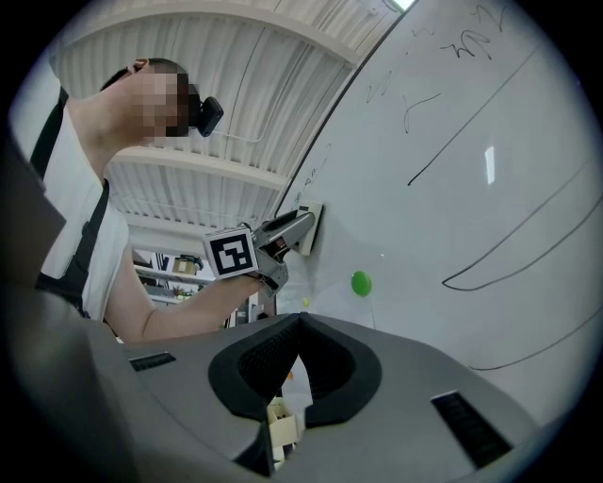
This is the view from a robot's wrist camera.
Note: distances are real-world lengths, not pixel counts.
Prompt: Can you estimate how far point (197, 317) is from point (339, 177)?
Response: 35.2 cm.

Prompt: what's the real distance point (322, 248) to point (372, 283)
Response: 12.6 cm.

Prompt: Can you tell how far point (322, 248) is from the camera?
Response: 27.0 cm.

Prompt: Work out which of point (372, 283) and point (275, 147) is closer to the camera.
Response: Point (372, 283).

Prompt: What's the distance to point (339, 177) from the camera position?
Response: 25.2 cm.

